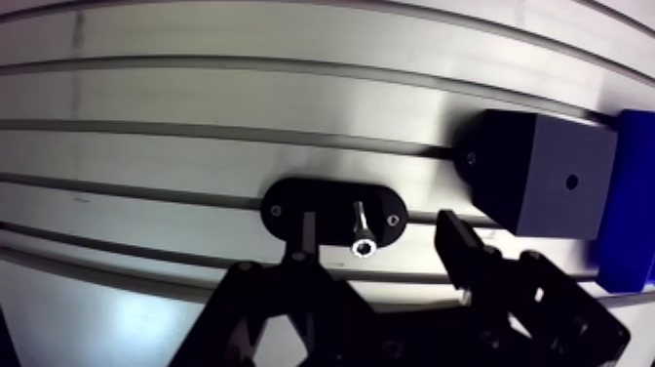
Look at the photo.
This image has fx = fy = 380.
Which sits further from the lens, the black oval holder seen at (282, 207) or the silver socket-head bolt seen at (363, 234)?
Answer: the black oval holder
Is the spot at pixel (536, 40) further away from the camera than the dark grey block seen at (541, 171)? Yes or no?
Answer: yes
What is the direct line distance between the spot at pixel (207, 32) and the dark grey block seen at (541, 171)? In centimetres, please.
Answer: 23.5 centimetres
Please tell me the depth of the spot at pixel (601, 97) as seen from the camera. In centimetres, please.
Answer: 24.6 centimetres
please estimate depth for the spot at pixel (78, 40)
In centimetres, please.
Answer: 23.7 centimetres
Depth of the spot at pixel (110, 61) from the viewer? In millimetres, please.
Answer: 249 millimetres
